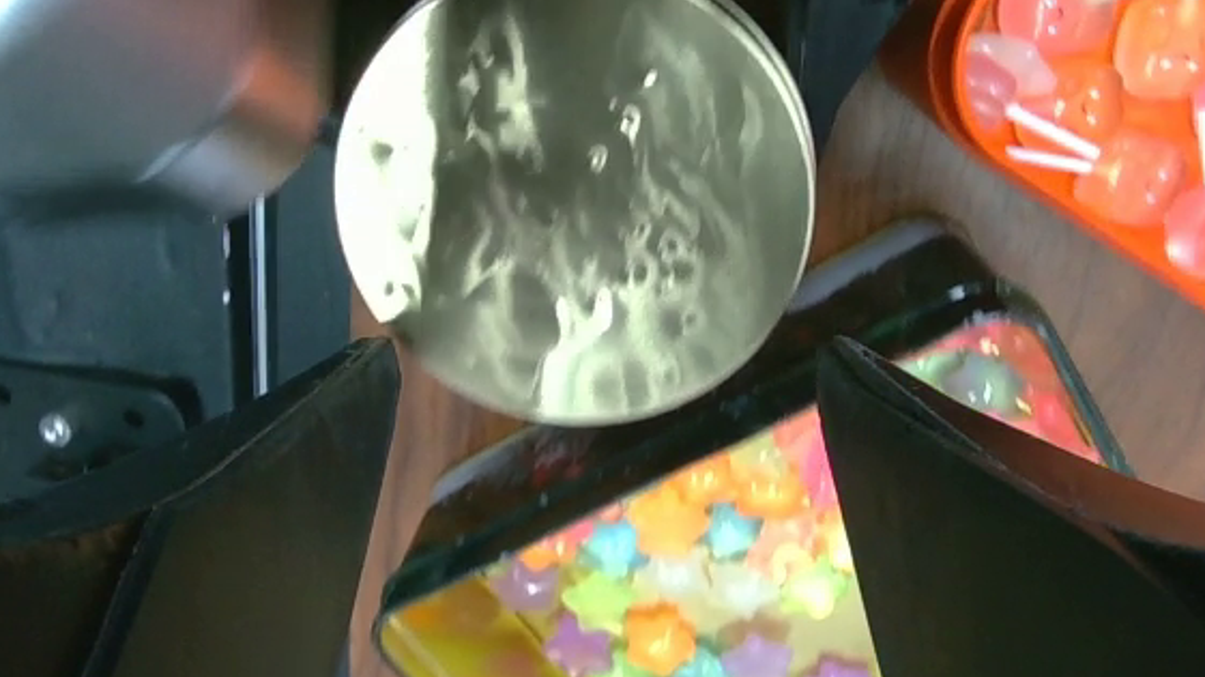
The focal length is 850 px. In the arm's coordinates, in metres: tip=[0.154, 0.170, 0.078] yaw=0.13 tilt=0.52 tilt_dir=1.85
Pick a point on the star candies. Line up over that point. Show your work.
Star candies: at (759, 663)
Where the gripper would land: (603, 349)
Error right in the image ≈ 0.041 m
Error up in the image ≈ -0.133 m
Image right, in the arm's axes = (cos(yaw), sin(yaw)) = (cos(0.13), sin(0.13)) = (0.992, 0.130)
Image up, in the arm's axes = (-sin(yaw), cos(yaw)) = (-0.130, 0.992)
Move = error right × image right + error up × image up = 0.041 × (0.992, 0.130) + (-0.133) × (-0.130, 0.992) = (0.058, -0.127) m
Goal = tip + move = (0.154, 0.170) + (0.058, -0.127) = (0.212, 0.043) m
Distance to move = √(0.058² + (-0.127)²) = 0.140 m
Lined up already (within 0.02 m)? 0.140 ≥ 0.02, so no
